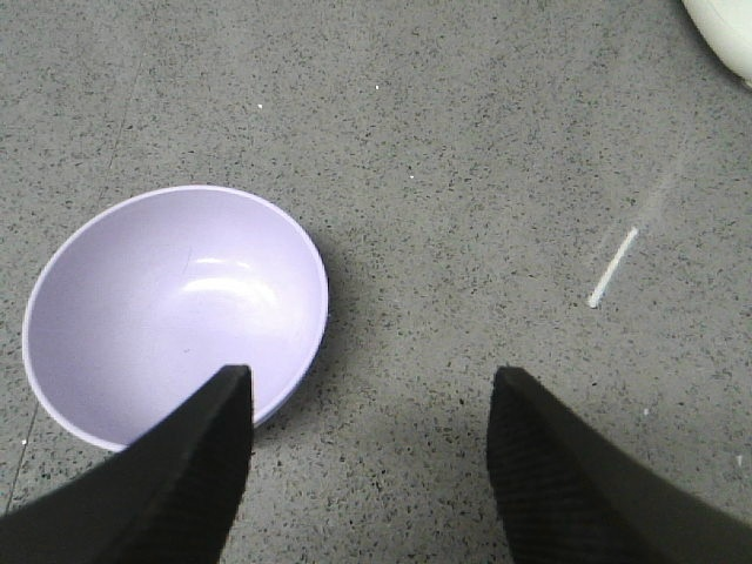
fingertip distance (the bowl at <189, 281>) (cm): 22.4
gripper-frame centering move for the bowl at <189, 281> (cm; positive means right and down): (-9.9, 5.2)
